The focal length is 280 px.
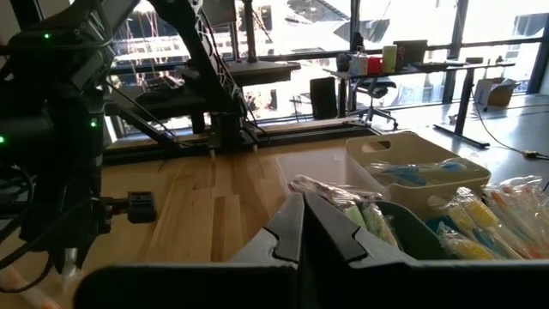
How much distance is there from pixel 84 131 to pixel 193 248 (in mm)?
198

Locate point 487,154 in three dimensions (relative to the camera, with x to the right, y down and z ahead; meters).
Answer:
(1.944, 0.006, 2.571)

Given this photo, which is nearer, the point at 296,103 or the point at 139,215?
the point at 139,215

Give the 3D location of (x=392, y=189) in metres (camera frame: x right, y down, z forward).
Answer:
(0.140, 0.045, 0.346)

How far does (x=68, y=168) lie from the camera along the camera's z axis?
277mm

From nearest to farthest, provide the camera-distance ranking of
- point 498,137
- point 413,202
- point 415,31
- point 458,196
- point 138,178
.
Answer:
point 458,196
point 413,202
point 138,178
point 498,137
point 415,31

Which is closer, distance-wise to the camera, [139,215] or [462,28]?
[139,215]

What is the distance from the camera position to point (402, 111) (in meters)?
3.721

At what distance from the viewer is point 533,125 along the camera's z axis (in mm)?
3164

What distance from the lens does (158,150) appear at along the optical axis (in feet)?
2.249

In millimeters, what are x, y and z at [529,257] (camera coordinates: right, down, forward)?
(216, 90, 237)

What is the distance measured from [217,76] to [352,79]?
1992 millimetres

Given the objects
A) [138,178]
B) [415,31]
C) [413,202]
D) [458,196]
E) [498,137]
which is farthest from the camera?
[415,31]

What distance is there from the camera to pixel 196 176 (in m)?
0.582

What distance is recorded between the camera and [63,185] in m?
0.273

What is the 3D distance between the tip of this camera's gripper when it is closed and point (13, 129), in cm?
26.5

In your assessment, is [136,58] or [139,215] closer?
[139,215]

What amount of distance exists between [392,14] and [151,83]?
3.205 meters

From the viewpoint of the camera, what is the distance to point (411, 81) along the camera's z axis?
11.873 ft

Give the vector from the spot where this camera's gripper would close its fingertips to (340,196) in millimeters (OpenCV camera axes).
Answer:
(62, 33, 221)

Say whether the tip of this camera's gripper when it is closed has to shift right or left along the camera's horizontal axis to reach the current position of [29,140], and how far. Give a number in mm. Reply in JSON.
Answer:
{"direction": "left", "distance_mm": 230}

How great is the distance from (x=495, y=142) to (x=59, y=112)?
11.386ft

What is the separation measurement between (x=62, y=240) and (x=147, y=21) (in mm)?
3381

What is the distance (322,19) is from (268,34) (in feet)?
2.246

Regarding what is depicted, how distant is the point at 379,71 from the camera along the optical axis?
231.3 cm

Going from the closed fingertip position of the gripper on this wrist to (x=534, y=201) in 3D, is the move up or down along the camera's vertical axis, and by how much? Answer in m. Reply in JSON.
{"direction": "down", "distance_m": 0.030}

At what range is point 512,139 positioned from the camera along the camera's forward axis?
2.833 m
